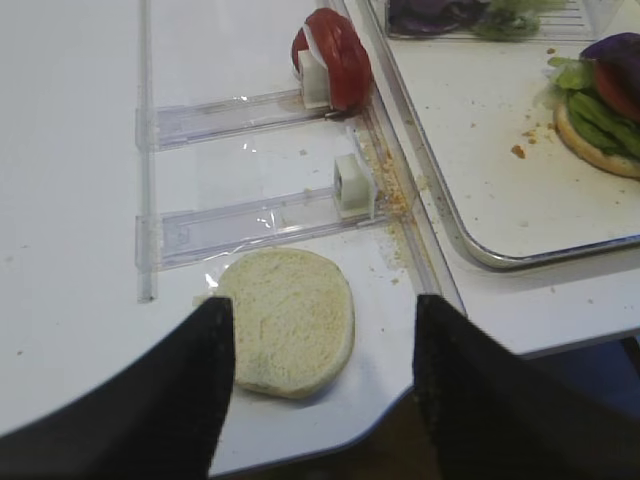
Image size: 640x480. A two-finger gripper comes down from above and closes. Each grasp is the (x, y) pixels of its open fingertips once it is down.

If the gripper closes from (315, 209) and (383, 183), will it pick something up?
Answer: Yes

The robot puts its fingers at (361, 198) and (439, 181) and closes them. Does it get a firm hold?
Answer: No

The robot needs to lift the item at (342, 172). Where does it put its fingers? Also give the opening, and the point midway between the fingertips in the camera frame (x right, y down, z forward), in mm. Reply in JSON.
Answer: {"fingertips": [[323, 209], [381, 190]], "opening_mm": 41, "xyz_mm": [21, -12, 320]}

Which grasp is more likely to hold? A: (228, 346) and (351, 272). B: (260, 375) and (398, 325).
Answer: A

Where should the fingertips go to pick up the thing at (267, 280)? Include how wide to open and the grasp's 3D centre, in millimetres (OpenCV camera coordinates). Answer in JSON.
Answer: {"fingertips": [[224, 338], [370, 298]], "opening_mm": 88, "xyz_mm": [-13, 59, 287]}

